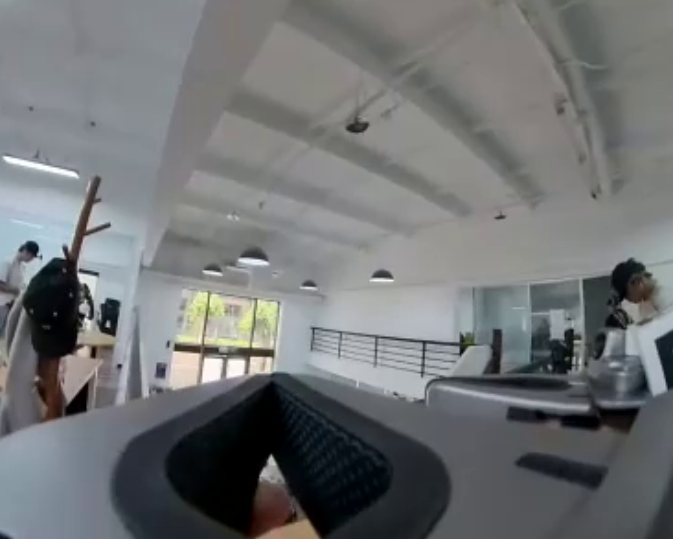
camera-nearest of pixel 206,311 and pixel 377,37: pixel 377,37
pixel 170,289 vs pixel 107,201 farther: pixel 170,289
sensor-to-pixel 96,41 distance: 1.4m
